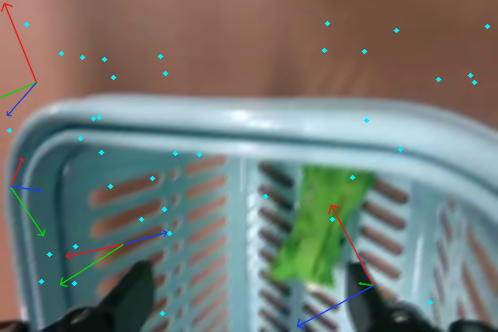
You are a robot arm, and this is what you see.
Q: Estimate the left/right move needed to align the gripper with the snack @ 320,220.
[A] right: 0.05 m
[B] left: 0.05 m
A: A
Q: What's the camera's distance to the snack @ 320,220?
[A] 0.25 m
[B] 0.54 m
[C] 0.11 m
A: A
